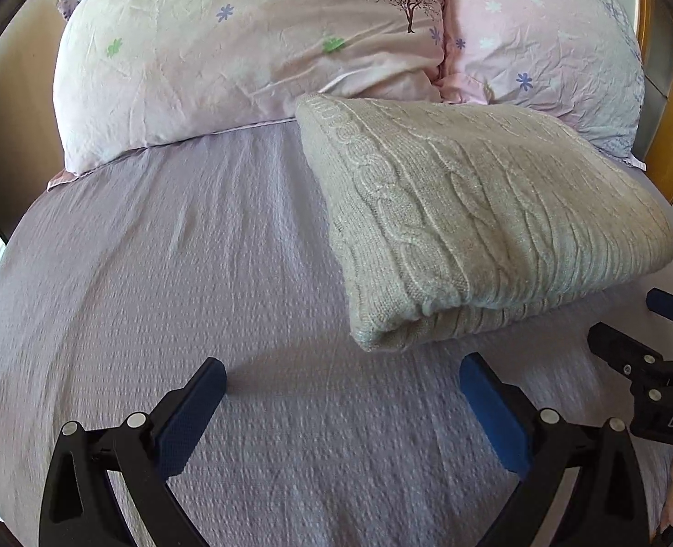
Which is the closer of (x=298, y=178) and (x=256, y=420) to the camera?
(x=256, y=420)

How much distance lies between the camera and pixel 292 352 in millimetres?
114

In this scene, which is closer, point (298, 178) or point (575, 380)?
point (575, 380)

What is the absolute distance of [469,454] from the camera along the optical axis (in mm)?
83

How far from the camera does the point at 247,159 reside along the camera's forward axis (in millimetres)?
214

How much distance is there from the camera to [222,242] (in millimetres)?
155

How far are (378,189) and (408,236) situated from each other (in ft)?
0.065

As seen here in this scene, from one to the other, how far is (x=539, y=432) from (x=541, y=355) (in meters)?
0.067

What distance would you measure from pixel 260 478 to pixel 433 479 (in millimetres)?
64

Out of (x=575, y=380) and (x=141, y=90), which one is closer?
(x=575, y=380)

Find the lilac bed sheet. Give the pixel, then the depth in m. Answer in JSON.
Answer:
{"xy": [184, 278], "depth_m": 0.139}

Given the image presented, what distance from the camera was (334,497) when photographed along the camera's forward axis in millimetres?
77

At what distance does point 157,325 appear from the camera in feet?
0.398

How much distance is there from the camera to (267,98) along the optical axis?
245mm

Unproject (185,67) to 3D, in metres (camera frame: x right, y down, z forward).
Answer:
(-0.154, -0.211, 0.200)

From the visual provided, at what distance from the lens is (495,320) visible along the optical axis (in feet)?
0.340

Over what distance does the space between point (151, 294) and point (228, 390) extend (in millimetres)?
75

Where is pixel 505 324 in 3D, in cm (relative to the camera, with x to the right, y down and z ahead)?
(7.5, 2.2, 10.8)

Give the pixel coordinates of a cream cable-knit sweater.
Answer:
(473, 209)
